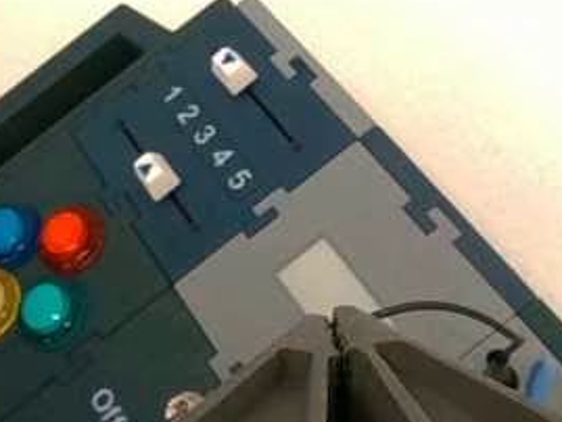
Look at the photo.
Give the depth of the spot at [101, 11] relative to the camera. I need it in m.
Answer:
Around 0.564m
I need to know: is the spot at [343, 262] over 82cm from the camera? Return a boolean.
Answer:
False
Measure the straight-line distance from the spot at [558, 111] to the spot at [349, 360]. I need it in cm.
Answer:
Around 35.4cm
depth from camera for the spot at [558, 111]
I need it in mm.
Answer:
Around 443mm
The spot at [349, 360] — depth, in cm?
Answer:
Around 12.2cm
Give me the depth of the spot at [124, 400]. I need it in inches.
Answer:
Around 14.2in
